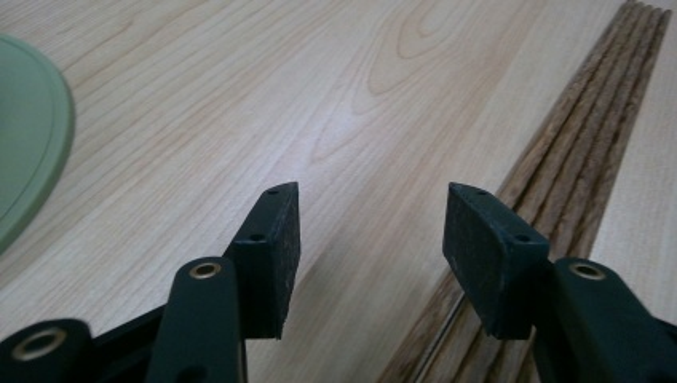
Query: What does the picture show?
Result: A black two-jaw gripper is open above a light wood-grain surface, with a bundle of brown sticks on the right and part of a round green object on the left.
Query: The green mat at (32, 136) closer than 12 in to the lens?
Result: Yep
Query: Camera-to-spot at (361, 251) range?
Result: 4.8 in
Query: What's the range from the camera to the spot at (347, 249)?
Result: 4.8 in
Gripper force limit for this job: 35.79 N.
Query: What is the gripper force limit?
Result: 35.79 N
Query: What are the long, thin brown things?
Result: They are a bundle of brown, textured sticks.
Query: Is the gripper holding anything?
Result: No, the gripper's jaws are open and empty.
